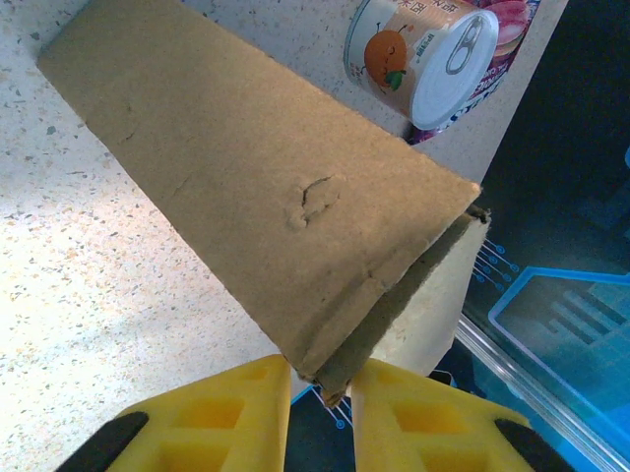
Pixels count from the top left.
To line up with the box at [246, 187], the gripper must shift left.
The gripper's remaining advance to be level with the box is 2.3 cm.
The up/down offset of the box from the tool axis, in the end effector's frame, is 4.0 cm up.
